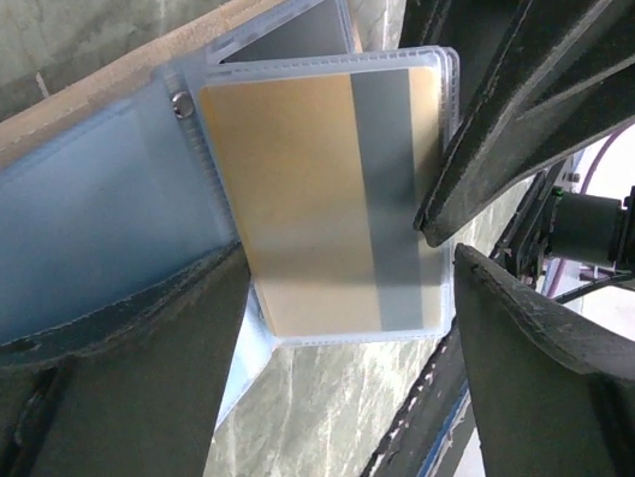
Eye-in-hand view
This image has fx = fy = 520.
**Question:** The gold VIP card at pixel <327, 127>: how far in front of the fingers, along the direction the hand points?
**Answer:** Around 7 mm forward.

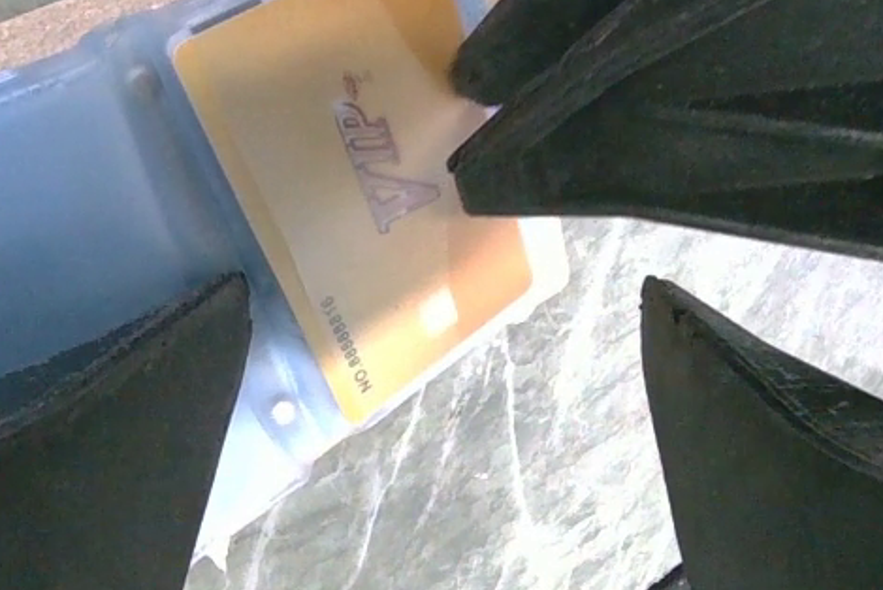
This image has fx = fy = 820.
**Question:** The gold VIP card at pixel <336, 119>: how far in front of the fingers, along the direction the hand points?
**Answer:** Around 24 mm forward.

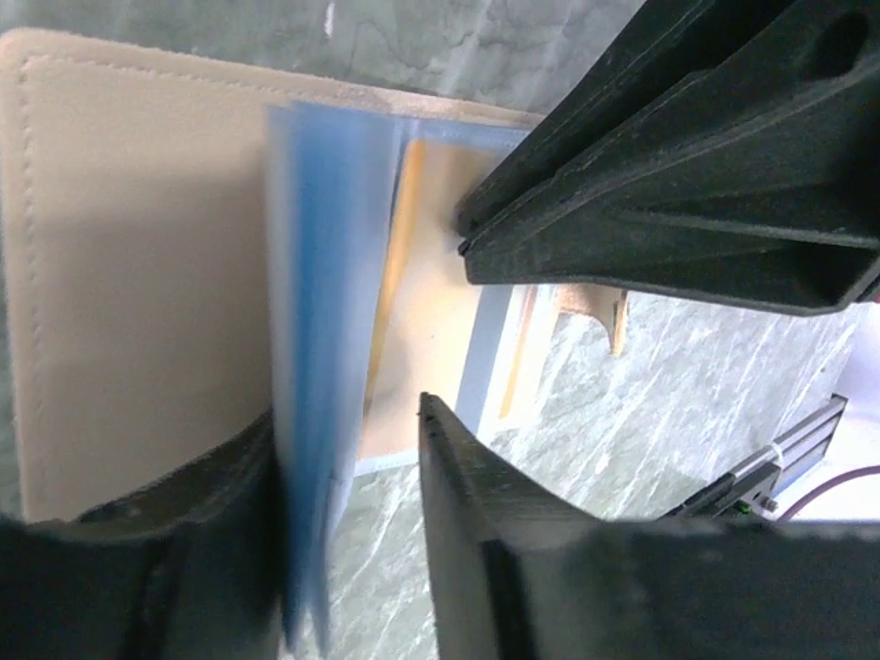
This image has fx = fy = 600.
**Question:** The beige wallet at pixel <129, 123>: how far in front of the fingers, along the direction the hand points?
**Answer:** Around 15 mm forward.

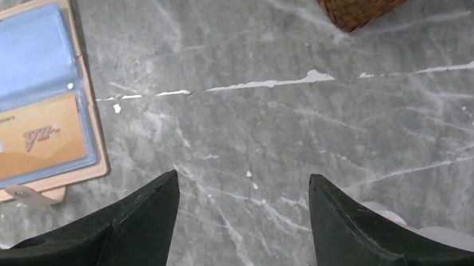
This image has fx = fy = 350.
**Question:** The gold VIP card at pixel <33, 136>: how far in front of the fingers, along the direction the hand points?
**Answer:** Around 102 mm forward.

